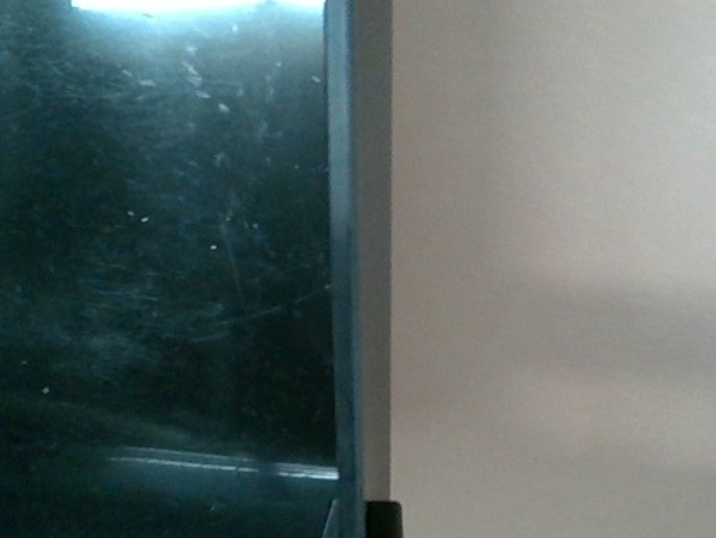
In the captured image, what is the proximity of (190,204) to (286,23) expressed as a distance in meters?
0.057

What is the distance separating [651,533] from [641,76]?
0.569 ft

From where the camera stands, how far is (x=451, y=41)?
22.5 cm

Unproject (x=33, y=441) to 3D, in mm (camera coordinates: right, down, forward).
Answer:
(-105, 56, 219)

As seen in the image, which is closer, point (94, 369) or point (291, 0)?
point (291, 0)

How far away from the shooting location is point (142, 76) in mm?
189

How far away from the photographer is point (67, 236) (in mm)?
203

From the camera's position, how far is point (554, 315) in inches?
9.31

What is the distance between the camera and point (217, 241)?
19.8cm

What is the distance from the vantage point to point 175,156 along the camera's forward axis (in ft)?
0.634

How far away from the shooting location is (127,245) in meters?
0.201

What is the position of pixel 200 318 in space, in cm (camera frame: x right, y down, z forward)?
(-4.7, 1.5, 20.4)

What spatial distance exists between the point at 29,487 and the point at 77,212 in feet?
0.310

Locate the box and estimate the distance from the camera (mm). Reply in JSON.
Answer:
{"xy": [349, 197], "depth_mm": 97}

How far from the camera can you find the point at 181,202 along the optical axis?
19.6cm

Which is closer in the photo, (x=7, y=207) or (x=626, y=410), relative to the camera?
(x=7, y=207)

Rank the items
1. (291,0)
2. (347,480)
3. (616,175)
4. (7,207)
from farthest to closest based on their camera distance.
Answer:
(616,175) > (7,207) > (291,0) > (347,480)

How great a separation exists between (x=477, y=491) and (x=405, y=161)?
129 millimetres
